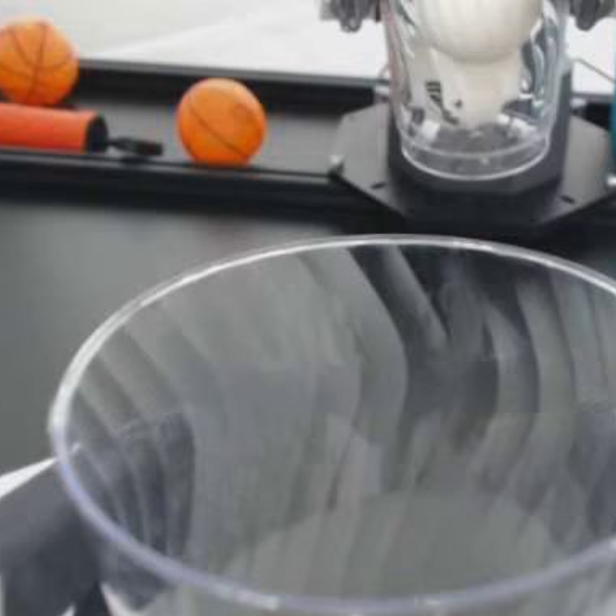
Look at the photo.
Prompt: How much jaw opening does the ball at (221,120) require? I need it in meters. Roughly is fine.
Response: 0.06

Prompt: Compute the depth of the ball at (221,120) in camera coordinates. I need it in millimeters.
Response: 704

